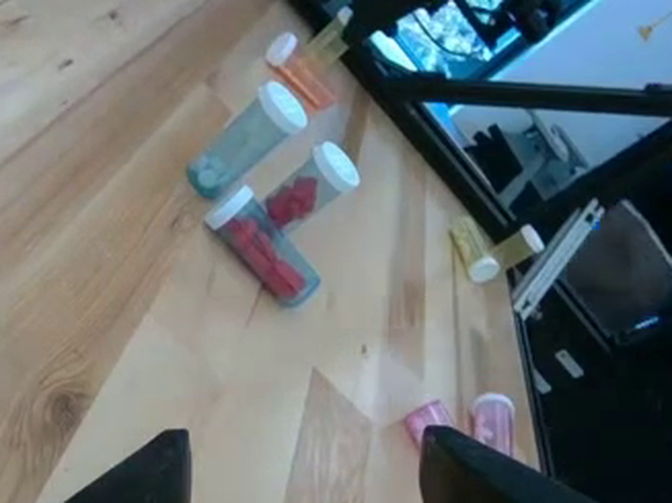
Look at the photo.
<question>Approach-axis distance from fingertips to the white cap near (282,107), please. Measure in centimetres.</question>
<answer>22.8 centimetres in the pointing direction.</answer>
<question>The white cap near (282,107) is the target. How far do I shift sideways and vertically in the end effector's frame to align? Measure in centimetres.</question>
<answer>Move the gripper 0.6 centimetres right and 5.3 centimetres up.</answer>
